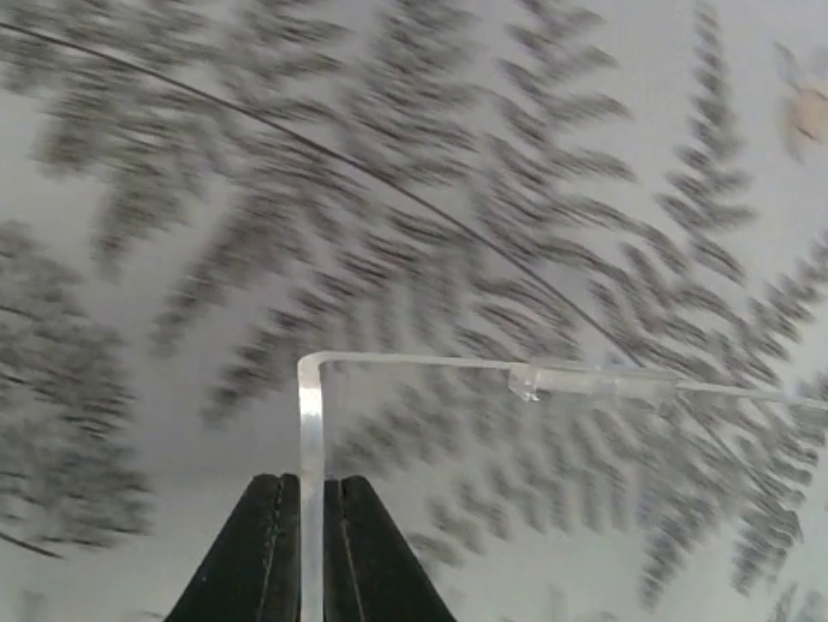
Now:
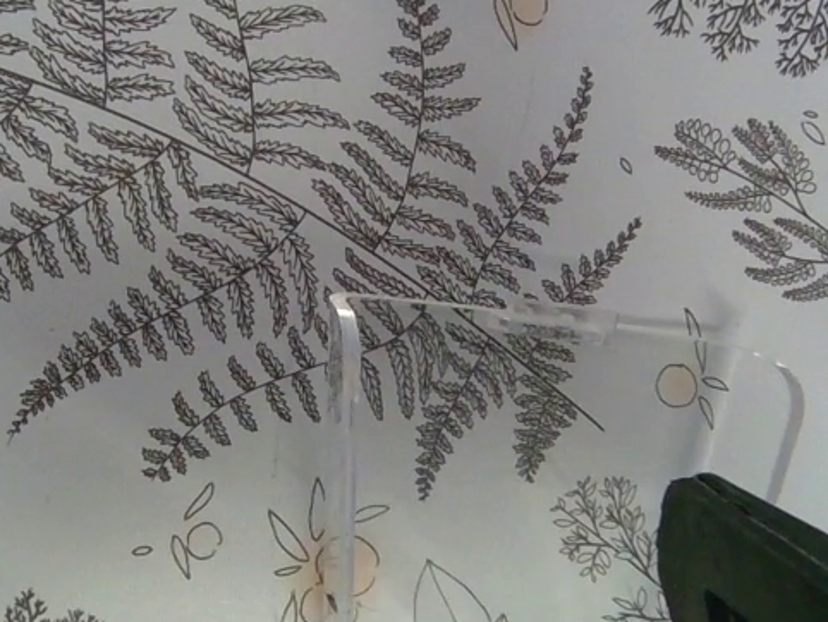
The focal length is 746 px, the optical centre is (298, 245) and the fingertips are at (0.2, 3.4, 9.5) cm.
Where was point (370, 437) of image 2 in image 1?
[607, 546]
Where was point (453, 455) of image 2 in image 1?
[681, 568]
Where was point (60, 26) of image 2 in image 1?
[366, 95]
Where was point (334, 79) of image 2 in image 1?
[627, 179]
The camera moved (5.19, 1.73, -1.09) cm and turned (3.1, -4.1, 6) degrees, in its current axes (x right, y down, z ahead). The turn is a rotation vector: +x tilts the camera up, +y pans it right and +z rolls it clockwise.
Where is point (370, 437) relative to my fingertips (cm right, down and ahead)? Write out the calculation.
Same point in image 1: (607, 546)
Lens distortion: small
With the camera's turn undone = (607, 546) rotated by (-3.1, 4.1, -6) degrees = (714, 566)
Parallax in x = 714 - 370 = 344 px
Pixels from centre = 714 - 298 = 416 px
Depth = (focal length · move right - pixels from centre · move ahead) / parallax = (746 · 5.19 - 416 · (-1.09)) / 344 = (3871.74 - (-453.44)) / 344 = 4325.18 / 344 = 12.6 cm
Right of the camera = (x - centre x) · depth / focal length = (370 - 298) · 12.6 / 746 = 1.2 cm
Down from the camera = (y - centre y) · depth / focal length = (437 - 245) · 12.6 / 746 = 3.2 cm
Offset = (right, down, depth) - fingertips = (1.2, 3.2, 12.6) - (0.2, 3.4, 9.5) = (1.0, -0.2, 3.1) cm
Is that point where the fingertips would close? no
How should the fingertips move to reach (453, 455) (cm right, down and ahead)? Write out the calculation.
Same point in image 1: (681, 568)
Lens distortion: small
With the camera's turn undone = (681, 568) rotated by (-3.1, 4.1, -6) degrees = (798, 584)
Parallax in x = 798 - 453 = 345 px
Pixels from centre = 798 - 298 = 500 px
Depth = (focal length · move right - pixels from centre · move ahead) / parallax = (746 · 5.19 - 500 · (-1.09)) / 345 = (3871.74 - (-545)) / 345 = 4416.74 / 345 = 12.8 cm
Right of the camera = (x - centre x) · depth / focal length = (453 - 298) · 12.8 / 746 = 2.7 cm
Down from the camera = (y - centre y) · depth / focal length = (455 - 245) · 12.8 / 746 = 3.6 cm
Offset = (right, down, depth) - fingertips = (2.7, 3.6, 12.8) - (0.2, 3.4, 9.5) = (2.5, 0.2, 3.3) cm
Is that point where the fingertips would close? no
